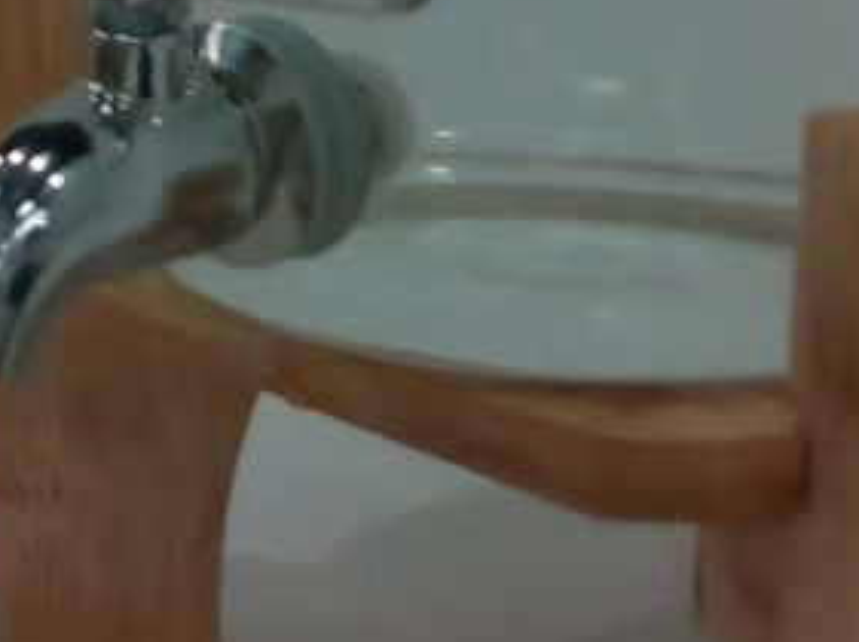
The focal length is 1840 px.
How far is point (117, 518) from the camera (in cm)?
34.5
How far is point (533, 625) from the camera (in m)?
0.391
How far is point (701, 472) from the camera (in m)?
0.236
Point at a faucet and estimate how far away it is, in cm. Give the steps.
Pixel: (230, 142)
Edges: (66, 92), (352, 223)
Size in pixels = √((352 - 66)² + (223 - 92)²) = 315 px
True size ≈ 4.2 cm
Depth = focal length · true size / size in pixels = 1840 · 4.2 / 315 = 24.5 cm
